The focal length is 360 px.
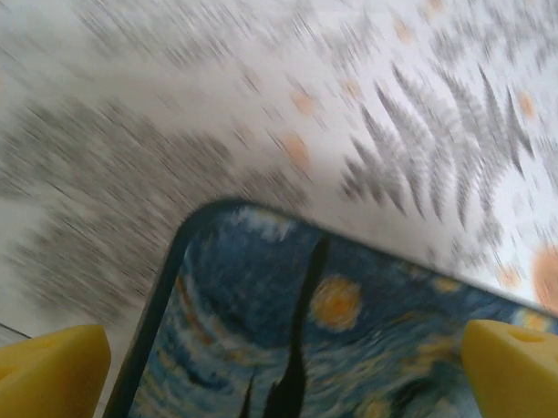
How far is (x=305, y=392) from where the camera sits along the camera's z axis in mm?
154

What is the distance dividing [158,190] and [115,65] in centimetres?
5.7

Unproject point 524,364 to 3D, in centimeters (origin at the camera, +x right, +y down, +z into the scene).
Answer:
(5.0, 3.1, 7.1)

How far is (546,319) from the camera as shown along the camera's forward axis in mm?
217

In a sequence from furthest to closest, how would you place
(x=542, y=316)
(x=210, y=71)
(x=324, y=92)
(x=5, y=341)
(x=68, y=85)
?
(x=542, y=316) > (x=324, y=92) > (x=210, y=71) > (x=68, y=85) > (x=5, y=341)

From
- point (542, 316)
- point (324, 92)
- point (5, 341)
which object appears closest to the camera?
point (5, 341)

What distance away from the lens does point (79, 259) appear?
0.133m

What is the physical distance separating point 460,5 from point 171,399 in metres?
0.286

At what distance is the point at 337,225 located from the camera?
17.5 cm

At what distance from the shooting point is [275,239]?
163 millimetres

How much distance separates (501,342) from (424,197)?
12.9 cm

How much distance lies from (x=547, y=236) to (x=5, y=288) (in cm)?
29.2

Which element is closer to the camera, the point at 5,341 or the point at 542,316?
the point at 5,341

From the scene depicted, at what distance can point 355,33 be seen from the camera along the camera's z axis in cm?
20.0

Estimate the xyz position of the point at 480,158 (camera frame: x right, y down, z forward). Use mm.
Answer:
(126, -31, 219)

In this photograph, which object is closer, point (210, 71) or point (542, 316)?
point (210, 71)

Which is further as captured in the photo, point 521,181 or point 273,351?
point 521,181

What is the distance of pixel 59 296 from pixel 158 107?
85 millimetres

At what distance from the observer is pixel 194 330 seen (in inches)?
5.60

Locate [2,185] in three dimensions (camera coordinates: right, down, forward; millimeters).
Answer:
(-101, -9, 128)

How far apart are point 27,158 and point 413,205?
0.180 metres

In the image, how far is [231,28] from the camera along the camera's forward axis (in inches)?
6.77

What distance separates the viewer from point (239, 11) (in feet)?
0.575
